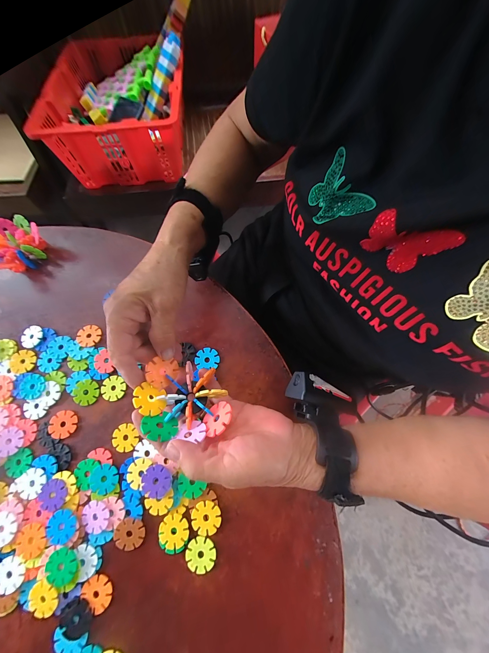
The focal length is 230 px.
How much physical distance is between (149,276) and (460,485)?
30.0 cm

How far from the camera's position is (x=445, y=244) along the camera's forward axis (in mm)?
153

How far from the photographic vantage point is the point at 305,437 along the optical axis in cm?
20.7

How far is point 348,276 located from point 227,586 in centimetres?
33.3

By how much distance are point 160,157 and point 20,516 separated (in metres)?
0.766

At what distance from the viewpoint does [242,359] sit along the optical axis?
30.5cm

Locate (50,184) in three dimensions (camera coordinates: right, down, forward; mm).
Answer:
(-626, -458, 754)

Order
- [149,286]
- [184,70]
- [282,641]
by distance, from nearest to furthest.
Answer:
[149,286]
[282,641]
[184,70]

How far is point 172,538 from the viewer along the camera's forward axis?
0.247 metres

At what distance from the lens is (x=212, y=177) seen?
260 millimetres

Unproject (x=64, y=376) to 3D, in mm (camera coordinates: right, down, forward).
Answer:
(-236, 66, 304)

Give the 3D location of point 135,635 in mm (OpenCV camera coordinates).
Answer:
(-109, 309, 229)

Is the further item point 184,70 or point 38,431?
point 184,70

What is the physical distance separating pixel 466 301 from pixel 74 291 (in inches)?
17.52

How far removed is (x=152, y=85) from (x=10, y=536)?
95.0cm

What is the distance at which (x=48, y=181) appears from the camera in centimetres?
74.8

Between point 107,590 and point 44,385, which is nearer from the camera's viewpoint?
point 107,590

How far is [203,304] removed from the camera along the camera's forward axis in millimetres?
327

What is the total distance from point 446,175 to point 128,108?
2.571ft

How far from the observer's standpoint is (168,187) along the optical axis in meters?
0.631

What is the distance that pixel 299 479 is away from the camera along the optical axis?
187 millimetres

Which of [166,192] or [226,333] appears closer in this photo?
[226,333]

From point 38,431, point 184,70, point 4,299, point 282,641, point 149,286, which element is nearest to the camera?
point 149,286
